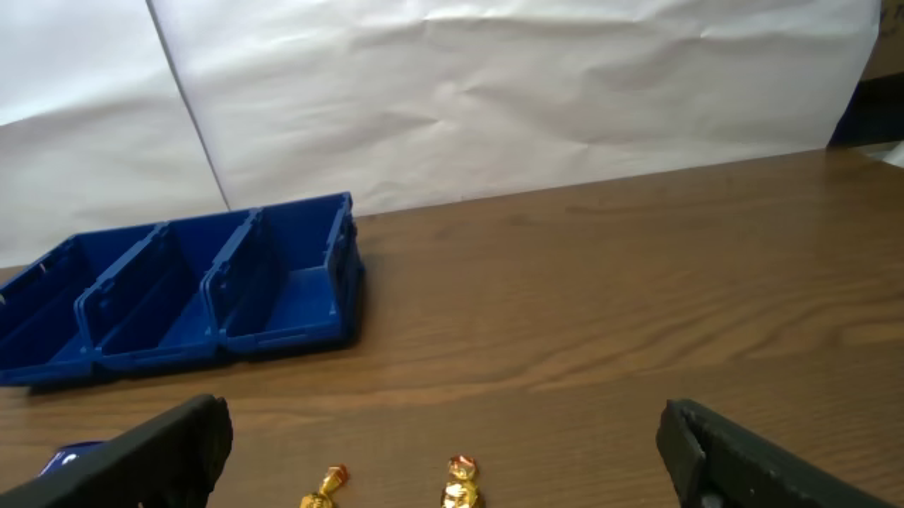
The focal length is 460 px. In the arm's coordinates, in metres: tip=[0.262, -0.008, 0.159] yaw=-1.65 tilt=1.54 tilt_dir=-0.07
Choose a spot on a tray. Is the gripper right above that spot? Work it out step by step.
Tray: pixel (283, 332)
Where the gripper would land: below the image
Offset right in the image ≈ -0.156 m
Offset up in the image ≈ 0.211 m
Image right, in the arm's axes = (cos(yaw), sin(yaw)) = (cos(-1.65), sin(-1.65)) = (-0.079, -0.997)
Image up, in the arm's axes = (-sin(yaw), cos(yaw)) = (0.997, -0.079)
Move = offset right × image right + offset up × image up = -0.156 × (-0.079, -0.997) + 0.211 × (0.997, -0.079) = (0.223, 0.139) m
Goal = tip + move = (0.262, -0.008) + (0.223, 0.139) = (0.485, 0.131) m
Length of the move = √(0.223² + 0.139²) = 0.263 m
Lined up (within 0.02 m)? 0.263 ≥ 0.02, so no
